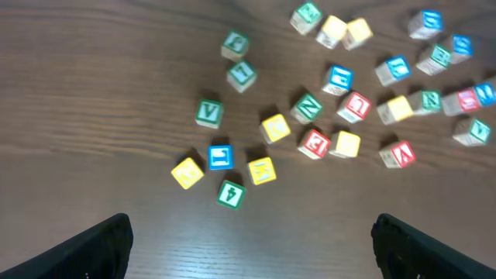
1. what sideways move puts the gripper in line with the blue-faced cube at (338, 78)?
Right 12.8 centimeters.
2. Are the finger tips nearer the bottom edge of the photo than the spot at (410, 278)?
No.
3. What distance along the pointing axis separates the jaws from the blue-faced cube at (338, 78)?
29.4 centimeters.
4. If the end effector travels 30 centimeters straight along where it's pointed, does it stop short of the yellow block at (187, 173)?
No.
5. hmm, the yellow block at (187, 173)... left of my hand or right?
Left.
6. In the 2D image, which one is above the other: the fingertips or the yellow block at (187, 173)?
The yellow block at (187, 173).
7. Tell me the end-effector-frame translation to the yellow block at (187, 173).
Left 8.0 centimeters; down 10.8 centimeters; forward 19.9 centimeters.
